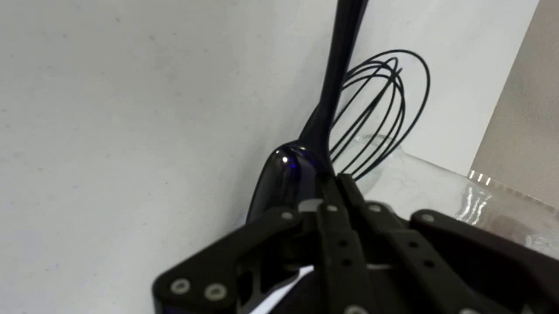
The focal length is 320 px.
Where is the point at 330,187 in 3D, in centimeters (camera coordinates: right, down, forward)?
(2.4, 1.4, 15.0)

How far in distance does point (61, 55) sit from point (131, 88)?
30 mm

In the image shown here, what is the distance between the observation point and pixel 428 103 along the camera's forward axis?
0.315m

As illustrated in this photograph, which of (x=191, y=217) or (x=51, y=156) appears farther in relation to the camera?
(x=191, y=217)

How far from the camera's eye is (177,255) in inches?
8.51

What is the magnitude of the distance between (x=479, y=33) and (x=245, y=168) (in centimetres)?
27.4

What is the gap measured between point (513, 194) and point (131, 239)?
863mm

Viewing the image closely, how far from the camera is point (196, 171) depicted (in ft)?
0.641

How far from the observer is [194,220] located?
211mm

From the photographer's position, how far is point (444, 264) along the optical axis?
0.089 m

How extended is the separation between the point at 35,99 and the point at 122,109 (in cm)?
3.4

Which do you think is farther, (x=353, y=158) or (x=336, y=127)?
(x=353, y=158)

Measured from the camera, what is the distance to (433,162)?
14.89 inches

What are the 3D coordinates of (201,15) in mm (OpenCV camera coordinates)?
(-38, -71, 158)

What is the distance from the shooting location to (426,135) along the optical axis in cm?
34.2

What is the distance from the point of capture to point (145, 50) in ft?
0.492

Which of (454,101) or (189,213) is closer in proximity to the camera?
(189,213)
